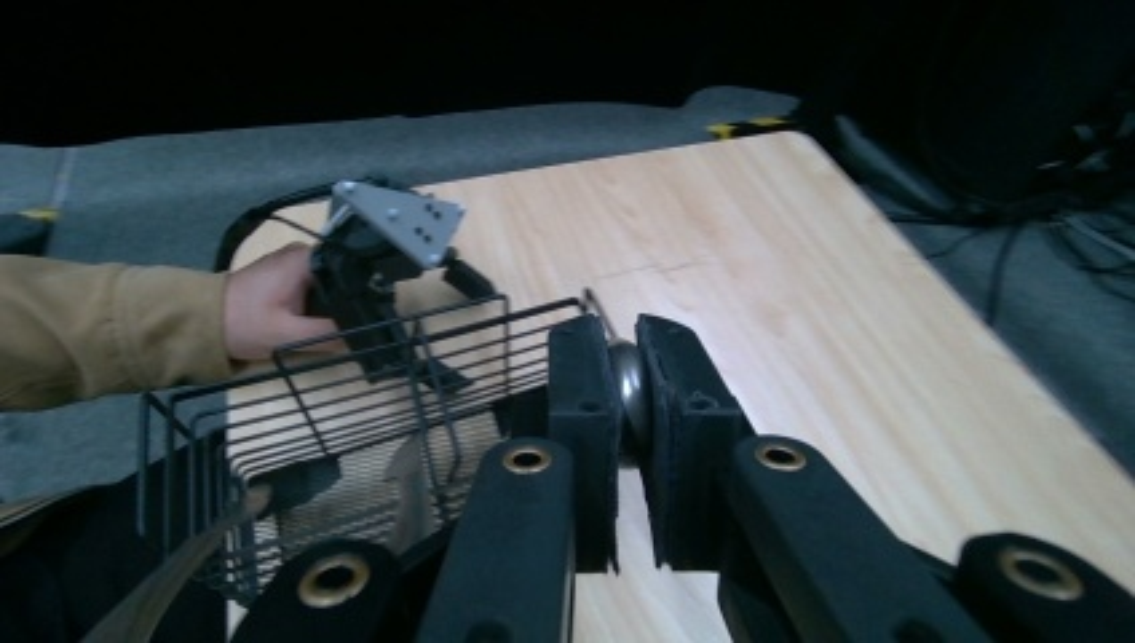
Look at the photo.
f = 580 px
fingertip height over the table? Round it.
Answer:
Roughly 11 inches
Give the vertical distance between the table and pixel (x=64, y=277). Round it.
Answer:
Roughly 3 inches
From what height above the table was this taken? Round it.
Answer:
Roughly 15 inches
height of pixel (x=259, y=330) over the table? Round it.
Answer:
Roughly 2 inches
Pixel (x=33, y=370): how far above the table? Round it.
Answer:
Roughly 2 inches
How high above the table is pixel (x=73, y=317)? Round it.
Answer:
Roughly 3 inches
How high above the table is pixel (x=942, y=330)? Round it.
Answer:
Roughly 0 inches
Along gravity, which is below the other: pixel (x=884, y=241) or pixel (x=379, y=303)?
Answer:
Pixel (x=884, y=241)
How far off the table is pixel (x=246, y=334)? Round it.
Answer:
Roughly 2 inches
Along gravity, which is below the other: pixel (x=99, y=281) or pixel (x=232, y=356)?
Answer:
Pixel (x=232, y=356)
